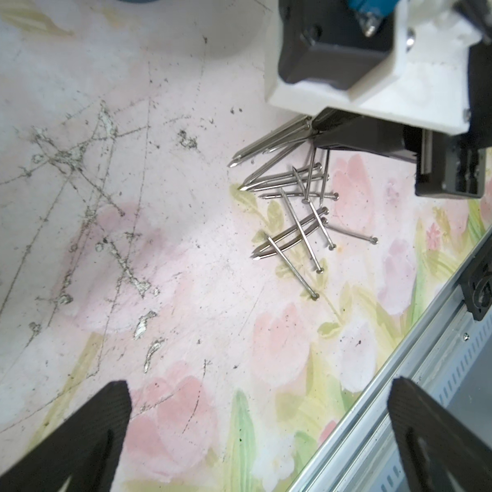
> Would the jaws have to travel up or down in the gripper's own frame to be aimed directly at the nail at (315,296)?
You'd move down.
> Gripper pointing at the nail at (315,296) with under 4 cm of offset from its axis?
No
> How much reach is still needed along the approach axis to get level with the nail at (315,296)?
124 mm or so.
